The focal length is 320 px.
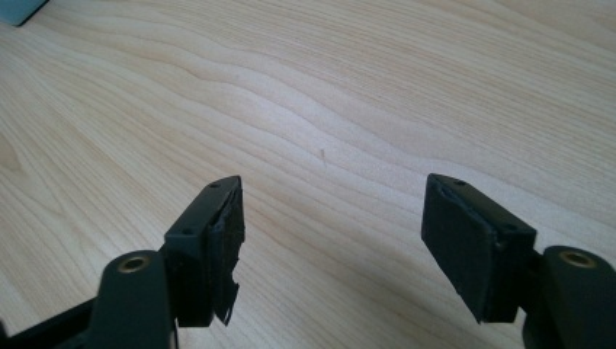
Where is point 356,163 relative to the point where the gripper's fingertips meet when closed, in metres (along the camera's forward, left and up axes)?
(0.039, -0.015, 0.012)

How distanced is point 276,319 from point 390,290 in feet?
0.156

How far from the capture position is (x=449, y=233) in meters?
0.085

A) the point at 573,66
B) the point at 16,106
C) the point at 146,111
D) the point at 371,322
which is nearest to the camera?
the point at 371,322

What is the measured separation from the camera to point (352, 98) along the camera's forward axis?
0.167 meters

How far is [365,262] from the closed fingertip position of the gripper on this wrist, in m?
0.039

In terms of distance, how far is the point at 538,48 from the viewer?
0.159m

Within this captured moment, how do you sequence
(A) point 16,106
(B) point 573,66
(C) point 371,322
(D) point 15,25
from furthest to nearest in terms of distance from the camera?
(D) point 15,25, (A) point 16,106, (B) point 573,66, (C) point 371,322

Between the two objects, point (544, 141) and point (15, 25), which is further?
point (15, 25)

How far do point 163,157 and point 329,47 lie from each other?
113 mm

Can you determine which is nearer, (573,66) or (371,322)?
(371,322)

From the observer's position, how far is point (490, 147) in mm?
142

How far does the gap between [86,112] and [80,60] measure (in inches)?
2.04

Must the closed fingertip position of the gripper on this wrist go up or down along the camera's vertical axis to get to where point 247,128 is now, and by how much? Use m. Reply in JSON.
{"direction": "up", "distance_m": 0.031}

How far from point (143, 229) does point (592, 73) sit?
22.9 cm

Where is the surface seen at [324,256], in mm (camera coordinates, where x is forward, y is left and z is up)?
(136, -7, -35)

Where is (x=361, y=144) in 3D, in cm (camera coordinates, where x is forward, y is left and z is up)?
(15.5, -2.6, 1.4)

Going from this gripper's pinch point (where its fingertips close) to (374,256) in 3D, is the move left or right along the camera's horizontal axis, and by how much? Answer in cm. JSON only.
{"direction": "right", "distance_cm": 1.9}

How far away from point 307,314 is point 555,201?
111 millimetres

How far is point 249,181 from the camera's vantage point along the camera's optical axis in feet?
0.516

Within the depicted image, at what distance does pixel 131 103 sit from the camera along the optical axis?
19.5cm

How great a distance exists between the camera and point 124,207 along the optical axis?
16.5 centimetres

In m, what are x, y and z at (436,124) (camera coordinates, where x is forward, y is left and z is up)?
(0.152, -0.062, 0.024)

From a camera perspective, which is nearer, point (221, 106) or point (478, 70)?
point (478, 70)

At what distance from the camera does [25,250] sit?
164mm

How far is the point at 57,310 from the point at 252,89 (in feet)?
0.478

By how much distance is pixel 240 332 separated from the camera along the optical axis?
0.423 ft
